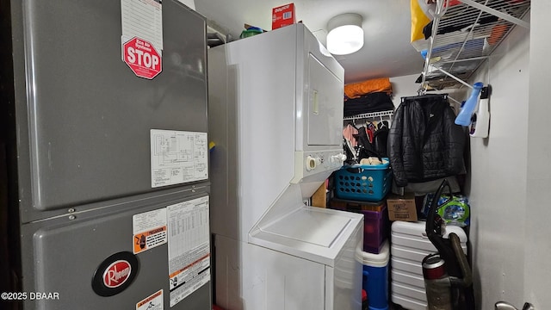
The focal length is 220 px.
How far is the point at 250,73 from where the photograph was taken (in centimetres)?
128

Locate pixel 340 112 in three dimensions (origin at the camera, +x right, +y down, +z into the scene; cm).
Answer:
(50, -33, 174)

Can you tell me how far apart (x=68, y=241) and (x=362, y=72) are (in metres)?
3.26

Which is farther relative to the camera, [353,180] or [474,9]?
[353,180]

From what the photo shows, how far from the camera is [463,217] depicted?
200 centimetres

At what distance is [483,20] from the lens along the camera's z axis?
1.05 m

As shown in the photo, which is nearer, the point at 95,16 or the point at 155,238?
the point at 95,16

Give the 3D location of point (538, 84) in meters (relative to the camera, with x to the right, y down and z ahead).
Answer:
(0.69, -0.19, 0.59)

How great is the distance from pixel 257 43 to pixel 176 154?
807 millimetres

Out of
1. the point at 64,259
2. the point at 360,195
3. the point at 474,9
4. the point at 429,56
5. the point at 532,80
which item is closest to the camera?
the point at 64,259

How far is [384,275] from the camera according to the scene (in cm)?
207

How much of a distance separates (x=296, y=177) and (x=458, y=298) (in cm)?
160

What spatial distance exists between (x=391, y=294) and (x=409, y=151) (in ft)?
4.75

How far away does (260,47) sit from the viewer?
124 cm

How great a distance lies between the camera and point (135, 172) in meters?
0.66

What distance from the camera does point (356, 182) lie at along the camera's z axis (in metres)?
2.17

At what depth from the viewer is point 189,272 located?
85 centimetres

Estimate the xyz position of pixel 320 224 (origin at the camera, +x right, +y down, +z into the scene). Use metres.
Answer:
(0.31, 0.47, 1.51)

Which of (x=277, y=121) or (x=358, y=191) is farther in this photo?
(x=358, y=191)

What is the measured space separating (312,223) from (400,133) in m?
1.49

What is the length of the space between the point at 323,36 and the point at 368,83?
1541mm

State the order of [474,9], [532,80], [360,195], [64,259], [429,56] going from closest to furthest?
1. [64,259]
2. [532,80]
3. [474,9]
4. [429,56]
5. [360,195]

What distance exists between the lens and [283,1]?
1.53 m
